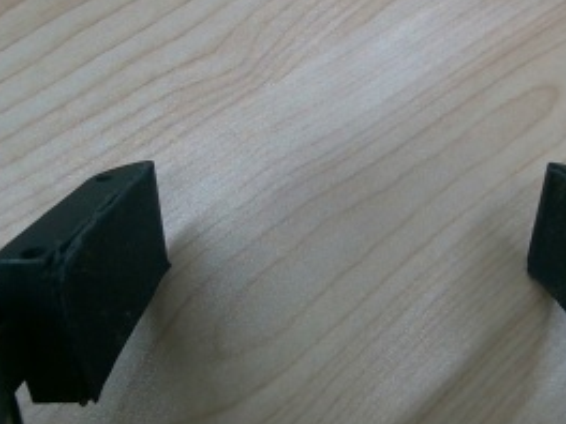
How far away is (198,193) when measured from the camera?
0.110 metres

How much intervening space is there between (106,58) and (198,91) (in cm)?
2.7

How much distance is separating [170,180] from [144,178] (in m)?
0.029

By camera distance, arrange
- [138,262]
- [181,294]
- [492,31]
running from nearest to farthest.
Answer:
[138,262]
[181,294]
[492,31]

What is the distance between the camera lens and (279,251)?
0.338 ft

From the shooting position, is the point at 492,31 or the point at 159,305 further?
the point at 492,31

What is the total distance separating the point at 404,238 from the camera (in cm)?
10.3

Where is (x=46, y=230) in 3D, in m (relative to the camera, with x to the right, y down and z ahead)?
(-0.032, 0.002, 0.065)

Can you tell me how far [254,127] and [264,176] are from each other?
14mm

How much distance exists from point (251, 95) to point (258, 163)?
0.066ft

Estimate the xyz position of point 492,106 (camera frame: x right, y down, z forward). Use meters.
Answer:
(0.054, -0.027, 0.115)

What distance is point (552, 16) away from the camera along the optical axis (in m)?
0.125

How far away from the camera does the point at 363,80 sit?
120 millimetres

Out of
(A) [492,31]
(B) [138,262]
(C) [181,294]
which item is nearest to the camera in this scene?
(B) [138,262]

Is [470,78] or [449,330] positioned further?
[470,78]

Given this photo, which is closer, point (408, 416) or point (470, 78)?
point (408, 416)

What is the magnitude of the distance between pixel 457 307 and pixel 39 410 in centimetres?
8.5

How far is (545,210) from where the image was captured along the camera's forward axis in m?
0.083

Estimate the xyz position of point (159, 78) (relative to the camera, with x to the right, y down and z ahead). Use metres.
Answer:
(-0.032, -0.035, 0.123)

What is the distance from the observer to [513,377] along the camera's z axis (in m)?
0.090

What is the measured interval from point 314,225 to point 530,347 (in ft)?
0.171

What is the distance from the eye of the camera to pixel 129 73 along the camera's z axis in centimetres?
12.4

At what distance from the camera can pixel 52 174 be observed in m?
0.114
